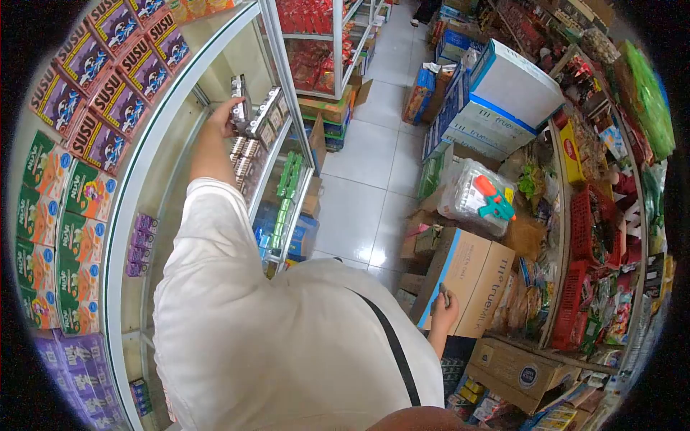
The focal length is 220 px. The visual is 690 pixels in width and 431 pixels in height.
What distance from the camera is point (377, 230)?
1436mm

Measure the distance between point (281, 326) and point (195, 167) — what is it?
32.5cm

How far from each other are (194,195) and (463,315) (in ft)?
3.022

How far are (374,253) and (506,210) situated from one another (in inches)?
34.08

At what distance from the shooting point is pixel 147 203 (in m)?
0.450

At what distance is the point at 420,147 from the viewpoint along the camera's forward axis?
158.3 cm

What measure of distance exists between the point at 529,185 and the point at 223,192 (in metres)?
1.211

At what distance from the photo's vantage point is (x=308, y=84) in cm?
105.8

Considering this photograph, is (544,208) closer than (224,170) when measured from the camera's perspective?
No

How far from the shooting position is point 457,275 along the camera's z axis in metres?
0.724

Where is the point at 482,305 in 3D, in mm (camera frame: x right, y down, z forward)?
(549, 407, 702)

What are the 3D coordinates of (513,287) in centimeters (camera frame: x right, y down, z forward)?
(76.7, 38.0, 74.7)

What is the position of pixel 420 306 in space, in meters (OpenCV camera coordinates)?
(0.285, 0.390, 0.756)

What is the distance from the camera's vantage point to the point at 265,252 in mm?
803

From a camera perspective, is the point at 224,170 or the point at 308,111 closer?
the point at 224,170

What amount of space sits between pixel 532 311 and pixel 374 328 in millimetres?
1051

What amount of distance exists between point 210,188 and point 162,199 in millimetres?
480

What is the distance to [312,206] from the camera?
113.3 centimetres

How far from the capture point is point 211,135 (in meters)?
0.370

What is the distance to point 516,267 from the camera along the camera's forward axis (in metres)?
0.781
